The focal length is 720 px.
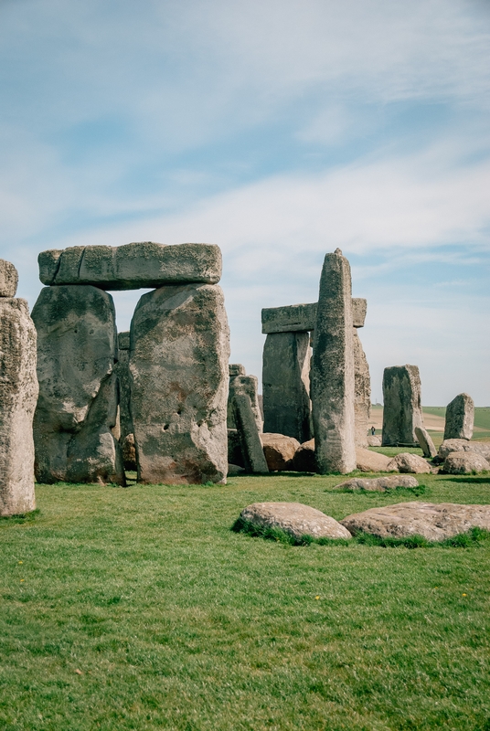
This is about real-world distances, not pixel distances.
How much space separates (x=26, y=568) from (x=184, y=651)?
8.14ft

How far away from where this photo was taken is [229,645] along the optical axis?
4398mm

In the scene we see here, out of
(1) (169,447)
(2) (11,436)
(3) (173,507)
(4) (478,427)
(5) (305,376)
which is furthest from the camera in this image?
(4) (478,427)

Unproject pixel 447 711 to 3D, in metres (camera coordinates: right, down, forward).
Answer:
(0.99, 1.68, 3.48)

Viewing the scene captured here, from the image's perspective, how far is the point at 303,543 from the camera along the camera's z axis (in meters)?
6.98

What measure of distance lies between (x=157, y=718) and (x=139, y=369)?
9.68 meters

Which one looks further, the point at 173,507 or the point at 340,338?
the point at 340,338

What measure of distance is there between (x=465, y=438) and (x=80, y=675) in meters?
18.2

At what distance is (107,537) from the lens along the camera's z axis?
7.68 metres

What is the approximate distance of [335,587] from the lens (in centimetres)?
550

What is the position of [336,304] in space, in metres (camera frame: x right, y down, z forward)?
(1.88, -1.25, 14.66)

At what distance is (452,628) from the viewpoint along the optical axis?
180 inches

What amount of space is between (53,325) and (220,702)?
10.2 meters

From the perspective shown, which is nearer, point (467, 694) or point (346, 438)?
point (467, 694)

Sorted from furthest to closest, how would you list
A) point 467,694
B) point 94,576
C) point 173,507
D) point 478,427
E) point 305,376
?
point 478,427 > point 305,376 > point 173,507 > point 94,576 > point 467,694

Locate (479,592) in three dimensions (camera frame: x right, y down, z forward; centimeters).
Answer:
(174, 169, 532)

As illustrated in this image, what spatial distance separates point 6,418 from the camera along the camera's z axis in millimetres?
8125

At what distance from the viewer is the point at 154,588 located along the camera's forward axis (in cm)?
557

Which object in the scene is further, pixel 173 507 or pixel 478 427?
pixel 478 427

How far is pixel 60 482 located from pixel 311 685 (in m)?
9.66

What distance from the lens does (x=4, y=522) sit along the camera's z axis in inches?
318

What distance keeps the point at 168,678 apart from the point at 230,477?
10.5 meters

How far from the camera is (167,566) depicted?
6.28 meters
